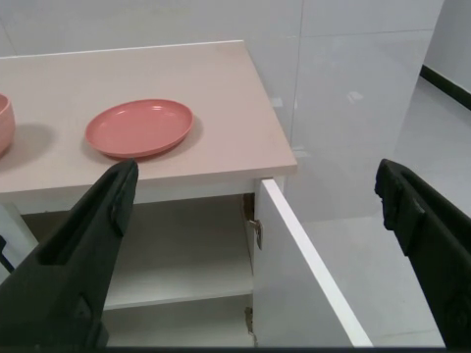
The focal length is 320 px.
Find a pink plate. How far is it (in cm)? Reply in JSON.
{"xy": [141, 126], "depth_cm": 53.7}
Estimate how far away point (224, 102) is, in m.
0.595
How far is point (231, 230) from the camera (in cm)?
80.4
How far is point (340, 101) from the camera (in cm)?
109.3
